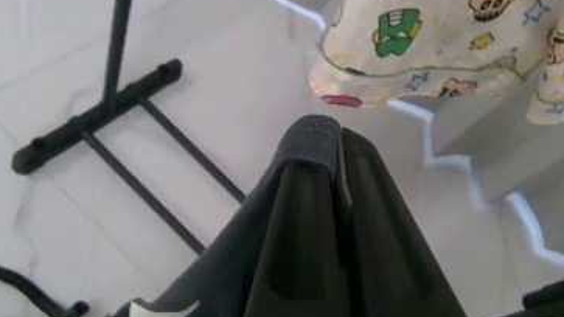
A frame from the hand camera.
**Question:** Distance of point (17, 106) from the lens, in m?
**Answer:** 0.952 m

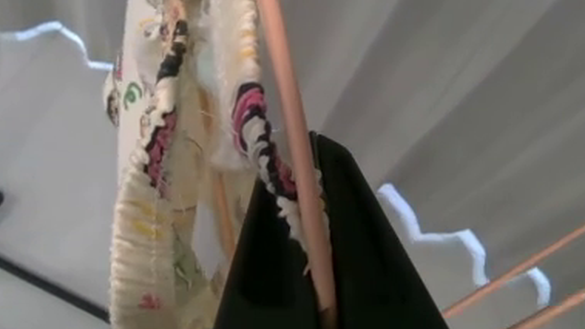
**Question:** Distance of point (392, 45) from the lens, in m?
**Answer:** 0.876 m

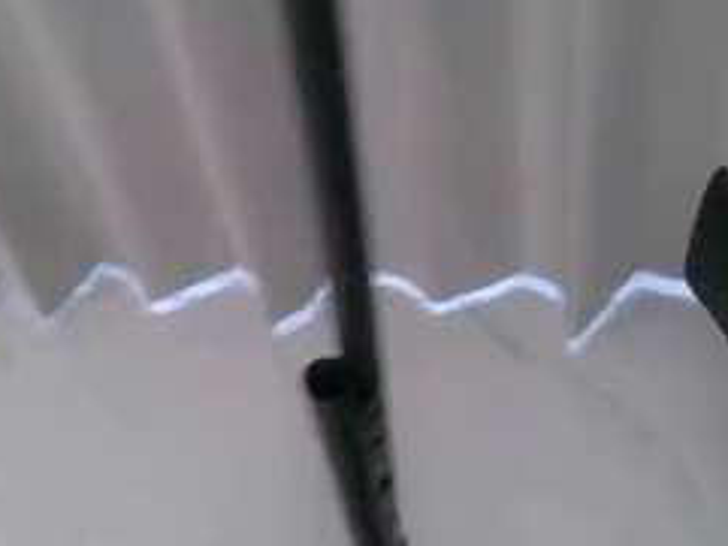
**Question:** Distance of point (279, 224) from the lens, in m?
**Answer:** 1.299 m

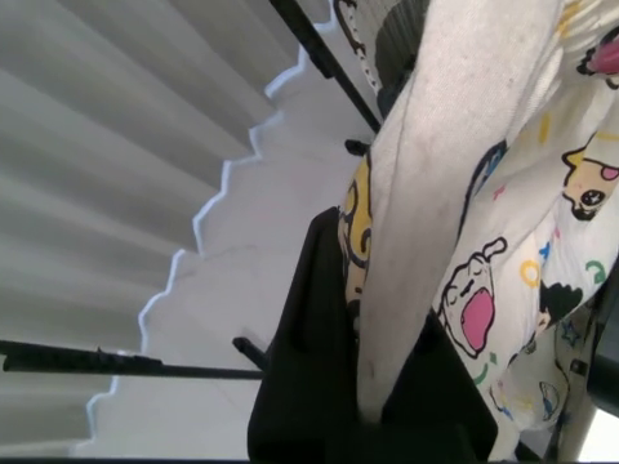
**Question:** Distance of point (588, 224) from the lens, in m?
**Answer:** 0.185 m

